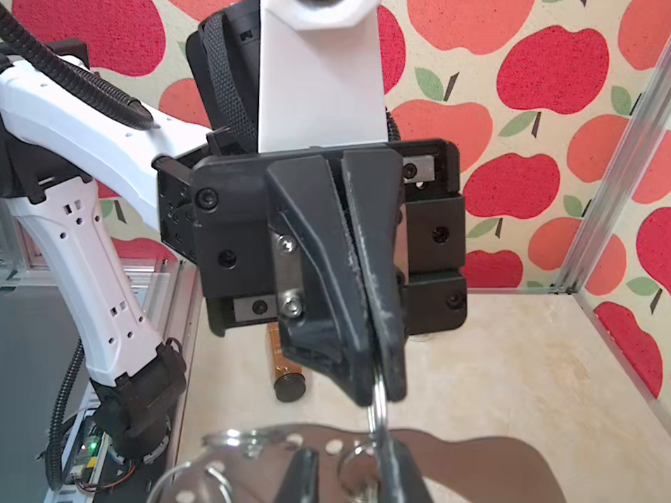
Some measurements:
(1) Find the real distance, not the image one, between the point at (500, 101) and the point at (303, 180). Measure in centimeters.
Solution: 69.0cm
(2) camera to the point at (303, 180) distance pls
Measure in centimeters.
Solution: 14.5cm
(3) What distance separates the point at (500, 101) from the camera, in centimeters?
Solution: 74.1cm
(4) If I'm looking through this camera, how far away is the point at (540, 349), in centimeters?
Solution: 81.8cm
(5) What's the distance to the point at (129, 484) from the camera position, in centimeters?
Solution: 57.2cm
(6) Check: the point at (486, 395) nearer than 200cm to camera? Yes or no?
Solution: yes
